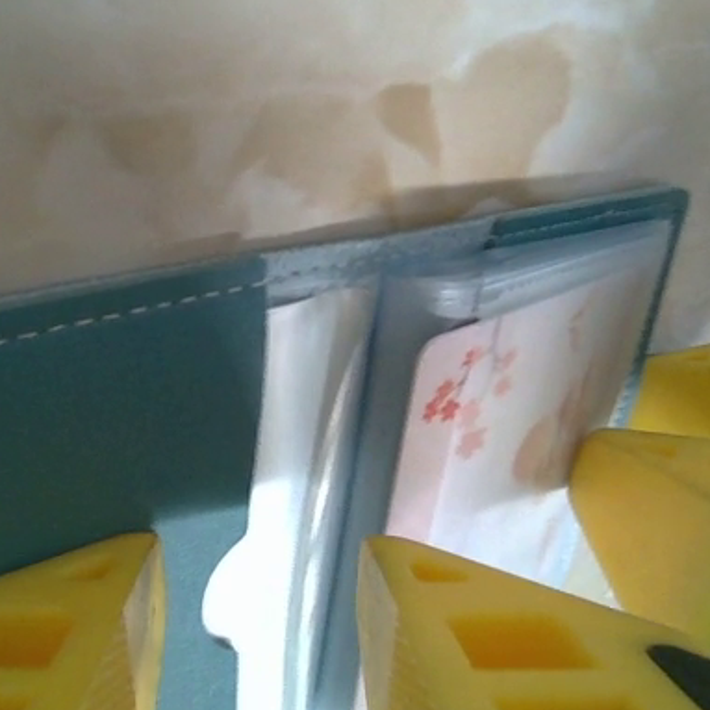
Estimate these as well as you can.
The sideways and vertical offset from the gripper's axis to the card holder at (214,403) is 0.6 cm left and 2.2 cm up.
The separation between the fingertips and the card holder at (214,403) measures 2.3 cm.
